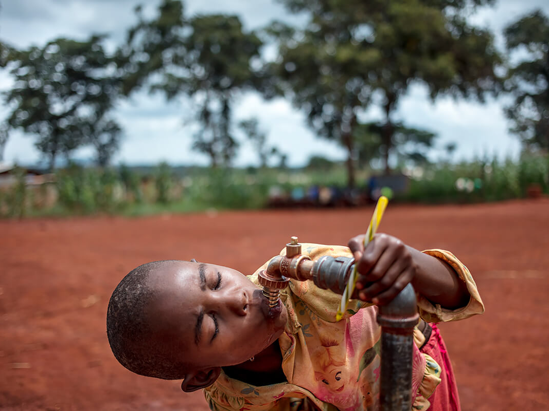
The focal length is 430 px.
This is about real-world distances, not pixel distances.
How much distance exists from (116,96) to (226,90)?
1610 centimetres

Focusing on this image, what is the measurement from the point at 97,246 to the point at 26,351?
13.7 feet

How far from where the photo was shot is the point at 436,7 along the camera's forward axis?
1160 cm

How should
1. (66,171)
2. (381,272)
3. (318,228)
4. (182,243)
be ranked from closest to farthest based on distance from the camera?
(381,272) → (182,243) → (318,228) → (66,171)

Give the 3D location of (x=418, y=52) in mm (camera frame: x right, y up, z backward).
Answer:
(4637, 4925, -13721)

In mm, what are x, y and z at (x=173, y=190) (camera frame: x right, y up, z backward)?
(-3622, 544, -15426)

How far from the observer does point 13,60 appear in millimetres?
2069

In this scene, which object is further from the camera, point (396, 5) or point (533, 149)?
point (396, 5)

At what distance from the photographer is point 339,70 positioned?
14055 millimetres

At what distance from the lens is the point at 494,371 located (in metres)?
2.37

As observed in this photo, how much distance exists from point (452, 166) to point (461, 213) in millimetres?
4642

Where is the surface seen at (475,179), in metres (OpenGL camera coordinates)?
(4.44, 0.58, -9.40)

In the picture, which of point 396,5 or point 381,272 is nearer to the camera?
point 381,272

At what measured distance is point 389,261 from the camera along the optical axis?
0.83 metres

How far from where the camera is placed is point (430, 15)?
12.7m

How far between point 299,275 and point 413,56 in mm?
14268

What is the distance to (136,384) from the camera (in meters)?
2.42

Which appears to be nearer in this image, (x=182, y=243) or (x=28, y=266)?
(x=28, y=266)

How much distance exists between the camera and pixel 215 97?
20.3 meters

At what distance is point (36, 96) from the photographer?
2504mm

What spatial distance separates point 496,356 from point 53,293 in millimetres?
3654

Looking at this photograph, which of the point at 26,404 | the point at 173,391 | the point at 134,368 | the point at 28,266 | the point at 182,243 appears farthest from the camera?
the point at 182,243

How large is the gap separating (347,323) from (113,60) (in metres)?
3.98
